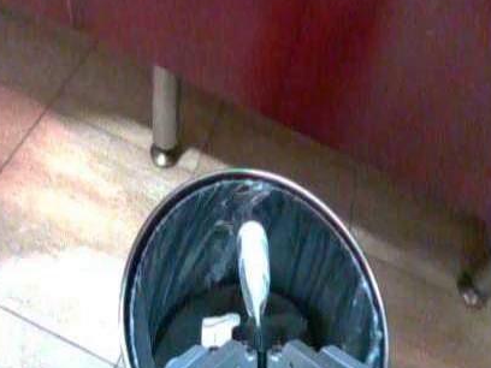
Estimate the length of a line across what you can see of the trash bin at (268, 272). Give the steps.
Physical size ≈ 21.4 cm
Endpoints: (124, 274), (369, 271)
Apparent size = √((369 - 124)² + (274 - 271)²) = 245 px
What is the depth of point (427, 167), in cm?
53.3
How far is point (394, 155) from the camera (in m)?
0.539
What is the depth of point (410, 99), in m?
0.485
